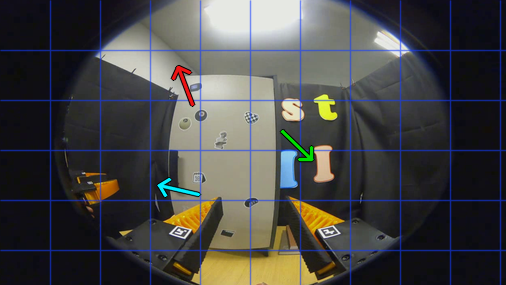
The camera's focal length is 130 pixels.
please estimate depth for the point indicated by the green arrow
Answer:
78.4 cm from the camera.
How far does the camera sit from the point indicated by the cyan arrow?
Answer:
Its depth is about 90.6 cm.
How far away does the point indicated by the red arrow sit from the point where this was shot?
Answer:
Its depth is about 180.0 cm.
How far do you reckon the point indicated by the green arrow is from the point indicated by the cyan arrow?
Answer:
They're about 131.1 cm apart.
